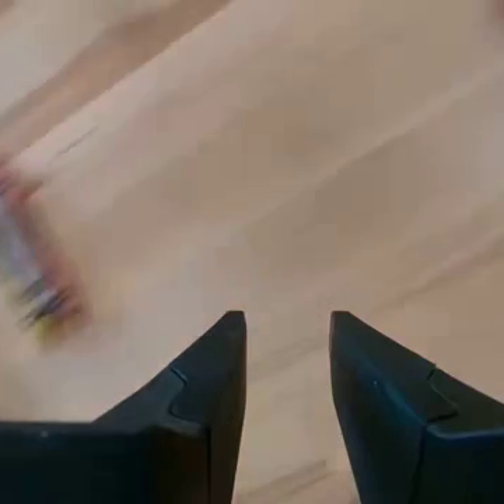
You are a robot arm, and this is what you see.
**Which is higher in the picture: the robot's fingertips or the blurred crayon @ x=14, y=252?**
In the picture, the blurred crayon @ x=14, y=252 appears higher than the robot's fingertips.

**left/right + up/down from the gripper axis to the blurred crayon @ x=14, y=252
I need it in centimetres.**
Shift 13.1 centimeters left and 2.2 centimeters down.

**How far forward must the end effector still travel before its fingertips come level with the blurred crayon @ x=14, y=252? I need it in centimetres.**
I'd say 12.1 centimeters.

